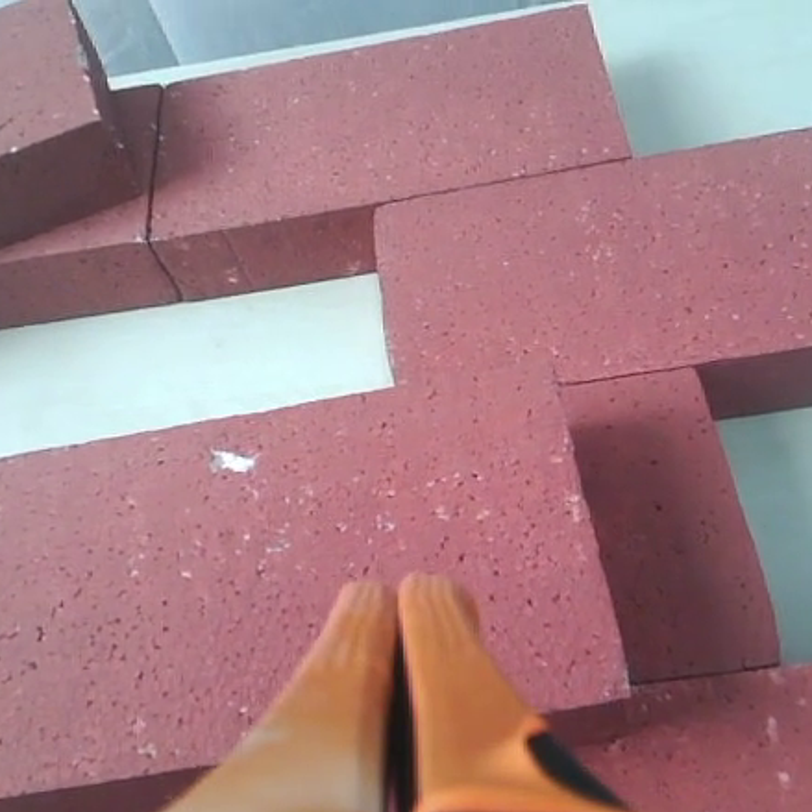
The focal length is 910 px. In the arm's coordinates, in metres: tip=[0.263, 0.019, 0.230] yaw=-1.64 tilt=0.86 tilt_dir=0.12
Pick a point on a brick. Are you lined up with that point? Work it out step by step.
Brick: at (280, 158)
Going straight down, the gripper lands at: (520, 792)
Gap right in the picture ~ -0.108 m
Gap up in the picture ~ 0.301 m
Picture right, in the arm's axes = (cos(yaw), sin(yaw)) = (cos(-1.64), sin(-1.64)) = (-0.069, -0.998)
Picture up, in the arm's axes = (-sin(yaw), cos(yaw)) = (0.998, -0.069)
Move = gap right * picture right + gap up * picture up = -0.108 * (-0.069, -0.998) + 0.301 * (0.998, -0.069) = (0.308, 0.087) m
Target = tip + move = (0.263, 0.019) + (0.308, 0.087) = (0.571, 0.106) m
Length of the move = sqrt(0.308**2 + 0.087**2) = 0.320 m
Lined up (within 0.02 m)? 0.320 >= 0.02, so no
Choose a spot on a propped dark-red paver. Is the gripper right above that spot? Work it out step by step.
Propped dark-red paver: at (106, 602)
Going straight down, the gripper lands at: (520, 792)
Gap right in the picture ~ -0.127 m
Gap up in the picture ~ 0.053 m
Picture right, in the arm's axes = (cos(yaw), sin(yaw)) = (cos(-1.64), sin(-1.64)) = (-0.069, -0.998)
Picture up, in the arm's axes = (-sin(yaw), cos(yaw)) = (0.998, -0.069)
Move = gap right * picture right + gap up * picture up = -0.127 * (-0.069, -0.998) + 0.053 * (0.998, -0.069) = (0.062, 0.123) m
Target = tip + move = (0.263, 0.019) + (0.062, 0.123) = (0.325, 0.142) m
Length of the move = sqrt(0.062**2 + 0.123**2) = 0.138 m
Lined up (within 0.02 m)? 0.138 >= 0.02, so no
